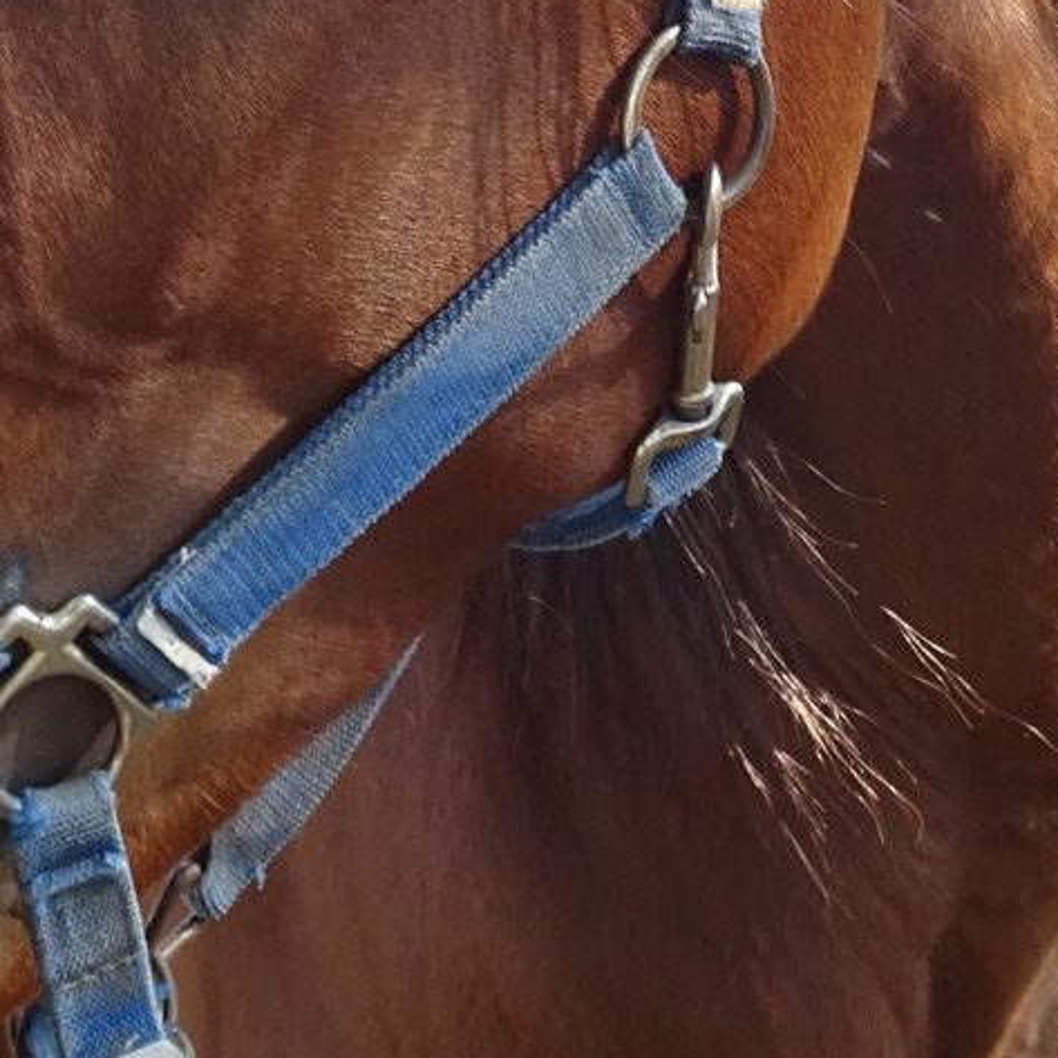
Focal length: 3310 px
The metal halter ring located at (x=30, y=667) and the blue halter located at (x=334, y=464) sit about 81 mm from each other.
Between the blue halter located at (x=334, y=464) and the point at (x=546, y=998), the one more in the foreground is the blue halter located at (x=334, y=464).
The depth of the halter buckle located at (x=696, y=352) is 754 mm.
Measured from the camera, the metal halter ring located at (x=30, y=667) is 685 mm away.
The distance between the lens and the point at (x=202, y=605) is 705 mm.
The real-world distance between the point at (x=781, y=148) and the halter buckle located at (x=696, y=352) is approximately 51 mm.
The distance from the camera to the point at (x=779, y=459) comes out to 884 mm.
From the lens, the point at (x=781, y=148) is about 762 mm away.
